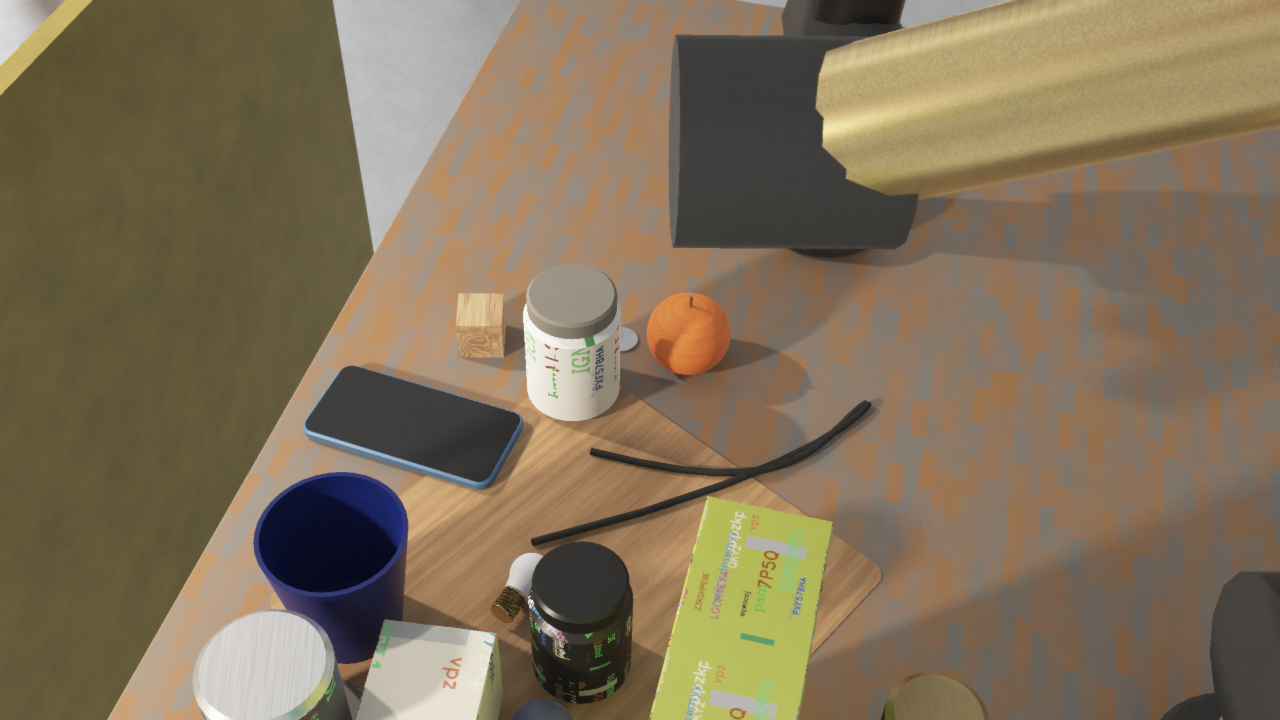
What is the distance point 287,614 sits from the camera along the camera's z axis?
0.74 meters

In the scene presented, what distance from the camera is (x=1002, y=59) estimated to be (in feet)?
1.73

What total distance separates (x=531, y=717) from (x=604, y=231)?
0.47 metres

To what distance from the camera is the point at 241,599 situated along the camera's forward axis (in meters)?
0.88

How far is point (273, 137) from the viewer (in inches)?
56.28

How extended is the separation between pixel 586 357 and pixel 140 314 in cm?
52.0

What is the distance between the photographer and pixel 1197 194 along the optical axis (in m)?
1.18

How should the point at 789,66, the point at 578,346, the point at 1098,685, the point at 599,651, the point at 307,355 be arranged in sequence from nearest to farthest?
1. the point at 789,66
2. the point at 599,651
3. the point at 1098,685
4. the point at 578,346
5. the point at 307,355

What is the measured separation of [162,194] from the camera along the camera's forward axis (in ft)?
4.04

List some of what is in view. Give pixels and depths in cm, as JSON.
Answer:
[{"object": "bulb", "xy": [516, 588], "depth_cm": 85.9}]

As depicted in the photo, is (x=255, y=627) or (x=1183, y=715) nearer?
(x=255, y=627)

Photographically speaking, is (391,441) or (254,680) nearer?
(254,680)

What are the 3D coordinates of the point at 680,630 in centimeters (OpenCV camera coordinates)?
(1.8, 12.3, 61.5)

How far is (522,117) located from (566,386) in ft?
1.22

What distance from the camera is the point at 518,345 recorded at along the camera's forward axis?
1.03 m

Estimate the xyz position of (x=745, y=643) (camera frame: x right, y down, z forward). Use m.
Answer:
(0.047, 0.128, 0.611)

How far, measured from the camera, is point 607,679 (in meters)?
0.81

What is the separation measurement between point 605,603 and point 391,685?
0.13m
